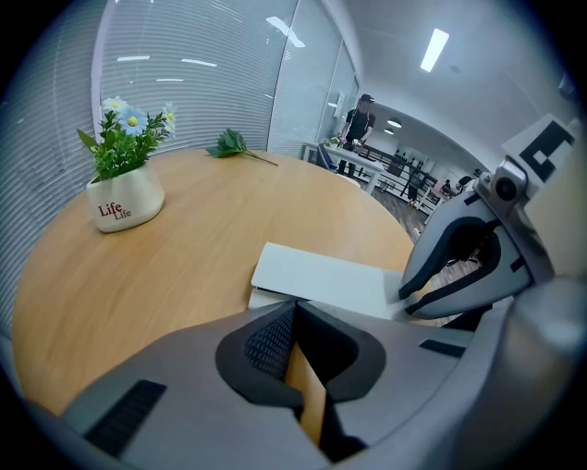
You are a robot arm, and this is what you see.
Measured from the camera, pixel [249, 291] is one hundred twenty-seven millimetres away.
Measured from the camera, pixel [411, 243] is two hundred seventy millimetres away.
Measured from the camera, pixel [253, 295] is one hundred twenty-six millimetres away.
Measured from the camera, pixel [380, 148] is three thousand nine hundred nineteen millimetres away.
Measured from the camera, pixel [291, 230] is two hundred twelve millimetres away.
